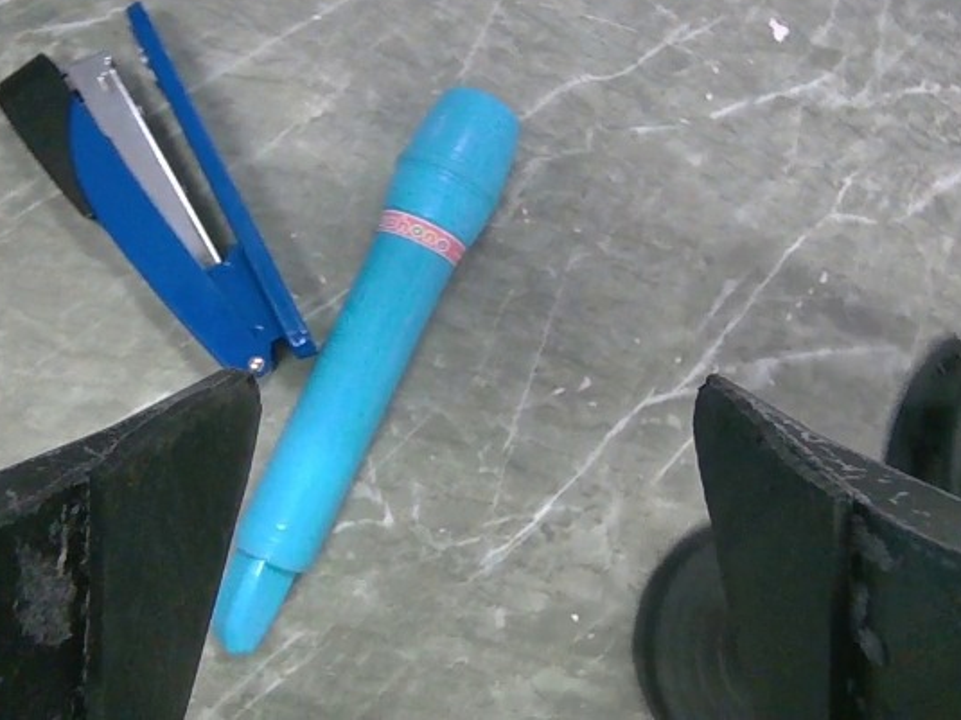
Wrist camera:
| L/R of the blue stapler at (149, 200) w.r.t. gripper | left |
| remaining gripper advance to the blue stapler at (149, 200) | 13.0 centimeters |
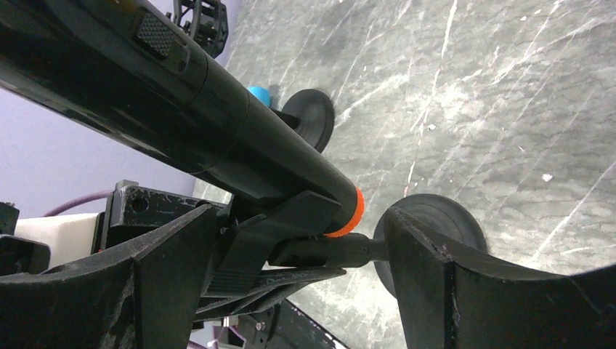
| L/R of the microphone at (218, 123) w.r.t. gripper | left |
